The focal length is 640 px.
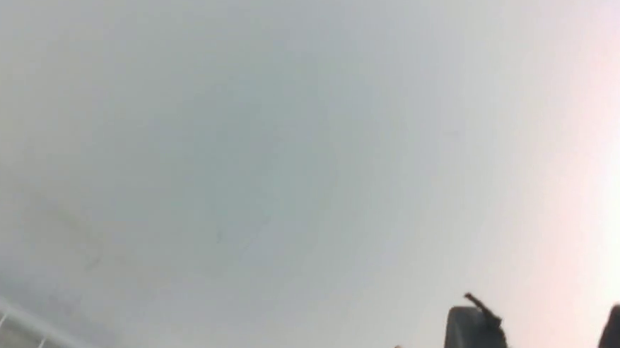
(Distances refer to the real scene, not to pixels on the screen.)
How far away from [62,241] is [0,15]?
265 millimetres

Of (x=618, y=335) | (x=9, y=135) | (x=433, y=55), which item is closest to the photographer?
(x=618, y=335)

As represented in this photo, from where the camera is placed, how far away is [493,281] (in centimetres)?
92.2

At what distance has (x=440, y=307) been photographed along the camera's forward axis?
91.5cm

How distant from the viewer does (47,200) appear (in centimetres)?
74.1

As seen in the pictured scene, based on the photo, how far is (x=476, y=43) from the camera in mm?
796

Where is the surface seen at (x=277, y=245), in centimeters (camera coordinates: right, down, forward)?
(-4.2, 9.3, 82.5)

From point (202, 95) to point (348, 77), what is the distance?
0.17 m

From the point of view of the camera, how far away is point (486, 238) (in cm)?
89.4

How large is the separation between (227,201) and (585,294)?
0.57 meters

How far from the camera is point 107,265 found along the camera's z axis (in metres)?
0.78

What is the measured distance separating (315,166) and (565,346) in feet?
1.69

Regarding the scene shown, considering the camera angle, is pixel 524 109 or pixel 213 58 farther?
pixel 524 109

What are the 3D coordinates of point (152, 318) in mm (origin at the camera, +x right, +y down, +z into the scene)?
(-203, 186, 817)

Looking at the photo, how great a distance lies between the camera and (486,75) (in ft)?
2.67

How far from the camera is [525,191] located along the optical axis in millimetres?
884

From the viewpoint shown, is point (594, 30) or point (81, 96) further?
point (594, 30)

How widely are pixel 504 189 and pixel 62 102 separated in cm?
57.3

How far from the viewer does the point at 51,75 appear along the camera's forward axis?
0.70 metres

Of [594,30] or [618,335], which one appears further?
[594,30]

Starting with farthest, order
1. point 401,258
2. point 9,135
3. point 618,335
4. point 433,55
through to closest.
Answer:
point 401,258, point 433,55, point 9,135, point 618,335

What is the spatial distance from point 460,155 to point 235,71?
31.7cm

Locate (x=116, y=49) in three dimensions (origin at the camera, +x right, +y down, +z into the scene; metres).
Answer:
(-0.213, -0.137, 0.703)
